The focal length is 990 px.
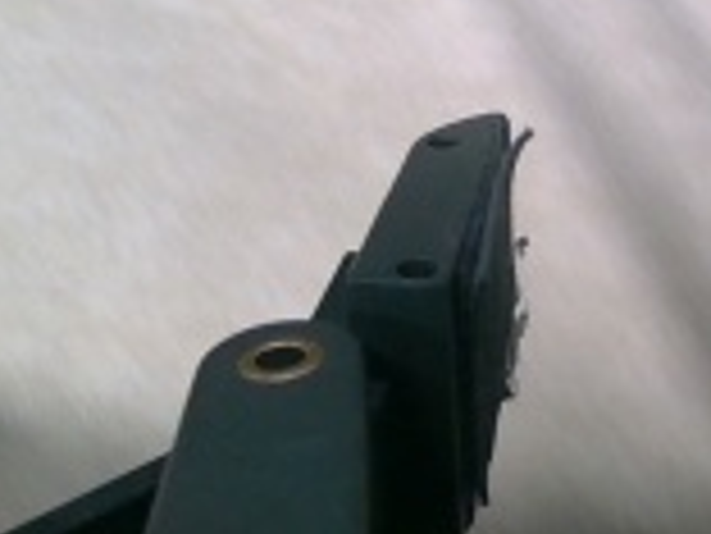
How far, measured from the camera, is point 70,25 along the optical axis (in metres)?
0.212

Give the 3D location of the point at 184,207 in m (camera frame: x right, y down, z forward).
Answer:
(-0.027, -0.010, 0.177)

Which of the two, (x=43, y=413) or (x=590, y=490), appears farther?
(x=43, y=413)

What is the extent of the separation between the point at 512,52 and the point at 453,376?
0.357ft

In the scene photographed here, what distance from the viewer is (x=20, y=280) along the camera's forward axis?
178 millimetres

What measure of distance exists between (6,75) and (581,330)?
12.6cm

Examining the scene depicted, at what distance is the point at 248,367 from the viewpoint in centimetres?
7.6

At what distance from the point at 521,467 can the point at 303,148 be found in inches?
2.82

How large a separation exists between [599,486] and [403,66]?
87mm

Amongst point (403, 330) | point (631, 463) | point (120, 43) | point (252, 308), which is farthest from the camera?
point (120, 43)

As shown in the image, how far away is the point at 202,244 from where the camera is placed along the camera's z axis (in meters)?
0.173

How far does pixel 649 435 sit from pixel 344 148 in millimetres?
75

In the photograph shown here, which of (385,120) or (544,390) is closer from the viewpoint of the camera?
(544,390)

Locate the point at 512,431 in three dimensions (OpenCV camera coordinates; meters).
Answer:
(0.022, 0.022, 0.137)

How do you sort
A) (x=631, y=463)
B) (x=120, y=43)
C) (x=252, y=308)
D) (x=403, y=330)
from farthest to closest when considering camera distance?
(x=120, y=43) → (x=252, y=308) → (x=631, y=463) → (x=403, y=330)

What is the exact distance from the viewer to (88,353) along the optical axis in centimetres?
16.7

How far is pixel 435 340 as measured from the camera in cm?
7.8

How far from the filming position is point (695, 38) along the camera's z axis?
16.4 centimetres

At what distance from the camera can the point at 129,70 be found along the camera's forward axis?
19.9 cm

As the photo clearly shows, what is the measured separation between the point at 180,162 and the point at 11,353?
0.040m

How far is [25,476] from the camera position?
16.3cm

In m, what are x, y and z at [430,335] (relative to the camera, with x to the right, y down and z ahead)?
(0.006, 0.005, 0.078)

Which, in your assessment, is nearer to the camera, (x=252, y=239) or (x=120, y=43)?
(x=252, y=239)
